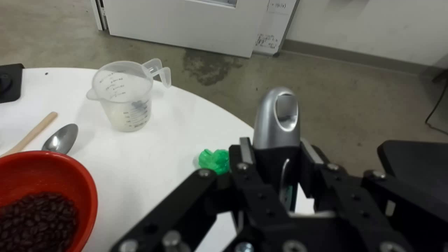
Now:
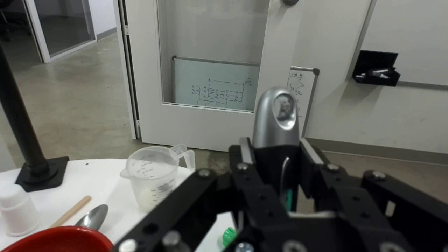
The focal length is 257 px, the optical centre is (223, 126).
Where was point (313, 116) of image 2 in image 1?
[299, 16]
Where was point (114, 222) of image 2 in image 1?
[86, 141]
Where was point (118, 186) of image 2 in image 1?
[86, 101]
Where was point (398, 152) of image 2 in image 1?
[374, 60]
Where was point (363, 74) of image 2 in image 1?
out of view
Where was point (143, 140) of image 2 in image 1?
[111, 33]
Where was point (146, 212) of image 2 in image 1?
[121, 130]
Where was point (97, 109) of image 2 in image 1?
out of view
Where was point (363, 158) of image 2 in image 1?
[340, 64]
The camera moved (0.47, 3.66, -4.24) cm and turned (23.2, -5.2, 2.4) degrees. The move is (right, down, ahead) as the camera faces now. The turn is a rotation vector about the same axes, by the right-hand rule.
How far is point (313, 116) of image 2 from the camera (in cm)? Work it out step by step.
In image 1: (299, 16)
Lens distortion: small
Without the rotation = (299, 16) rotated by (-23.2, 5.2, -2.4) degrees = (315, 121)
Shift in y = 121 - 116 = 5 px, too small to triangulate
Estimated depth ~ 184.2 cm
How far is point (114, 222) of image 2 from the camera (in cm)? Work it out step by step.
In image 1: (86, 141)
Lens distortion: small
Without the rotation = (86, 141) rotated by (-23.2, 5.2, -2.4) degrees = (104, 257)
Shift in y = 257 - 222 = 35 px
Pixels from centre = 257 - 126 = 131 px
Depth = (focal length * move down - pixels from centre * move ahead) / shift = (257 * 3.66 - 131 * (-4.24)) / 35 = (940.62 - (-555.44)) / 35 = 1496.06 / 35 = 42.7 cm
